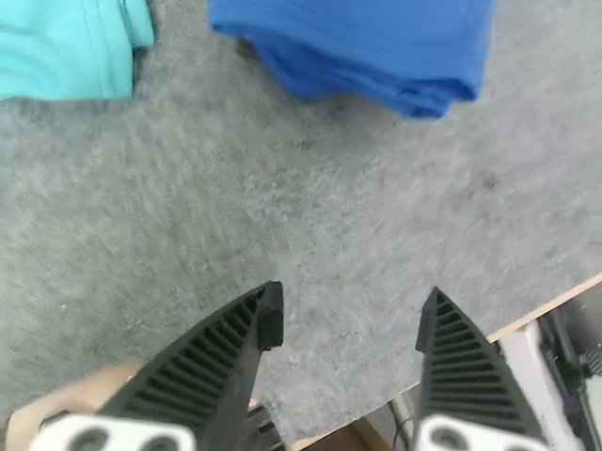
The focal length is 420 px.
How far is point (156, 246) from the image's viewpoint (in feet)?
0.797

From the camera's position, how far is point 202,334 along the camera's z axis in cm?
10.5

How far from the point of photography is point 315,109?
26.6cm

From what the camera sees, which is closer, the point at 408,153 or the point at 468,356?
the point at 468,356

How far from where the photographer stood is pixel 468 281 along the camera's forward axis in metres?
0.297

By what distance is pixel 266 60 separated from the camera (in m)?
0.237

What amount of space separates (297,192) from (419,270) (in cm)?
9.9

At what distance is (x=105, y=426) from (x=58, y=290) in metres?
0.188

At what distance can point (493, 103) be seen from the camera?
11.78 inches

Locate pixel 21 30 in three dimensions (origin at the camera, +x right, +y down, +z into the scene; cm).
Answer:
(-15.0, -10.2, 21.9)

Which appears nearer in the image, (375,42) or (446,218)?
(375,42)

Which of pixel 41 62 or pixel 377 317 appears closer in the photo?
pixel 41 62

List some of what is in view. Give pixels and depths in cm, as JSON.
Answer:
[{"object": "blue shirt", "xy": [356, 38], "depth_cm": 21.4}]

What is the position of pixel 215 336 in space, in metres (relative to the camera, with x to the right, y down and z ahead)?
(-0.023, 0.028, 0.105)

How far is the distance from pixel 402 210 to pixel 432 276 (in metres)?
0.050

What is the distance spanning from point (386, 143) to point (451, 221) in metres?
0.071

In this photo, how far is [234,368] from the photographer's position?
0.319 feet

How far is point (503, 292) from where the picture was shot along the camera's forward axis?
0.304 metres
